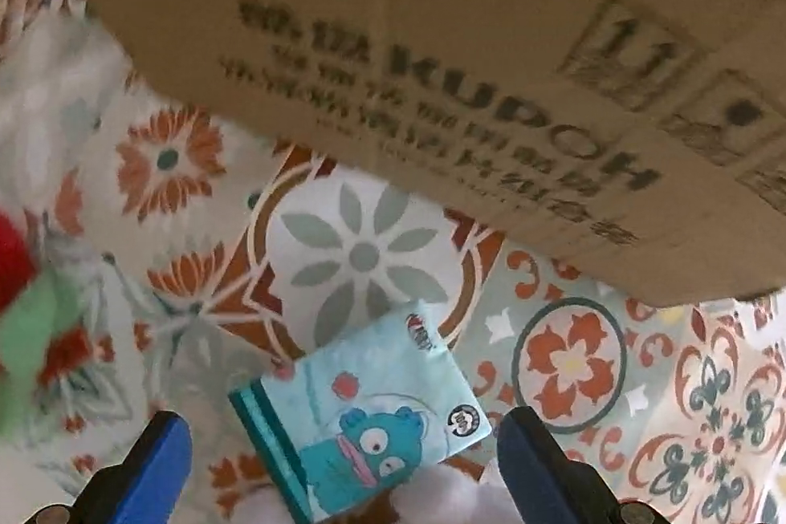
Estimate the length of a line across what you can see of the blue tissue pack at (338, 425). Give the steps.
Actual span ~ 7.0 cm
Edge pixels: (265, 465), (455, 363)
Span in pixels = sqrt((455 - 265)**2 + (465 - 363)**2) = 216 px
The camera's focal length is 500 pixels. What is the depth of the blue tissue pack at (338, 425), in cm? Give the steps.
Depth = focal length * actual span / span in pixels = 500 * 7.0 / 216 = 16.2 cm
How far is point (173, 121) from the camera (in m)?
0.202
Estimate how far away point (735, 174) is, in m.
0.072
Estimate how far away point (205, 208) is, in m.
0.194
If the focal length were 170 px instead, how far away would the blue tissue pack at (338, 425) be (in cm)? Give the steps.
Depth = focal length * actual span / span in pixels = 170 * 7.0 / 216 = 5.5 cm
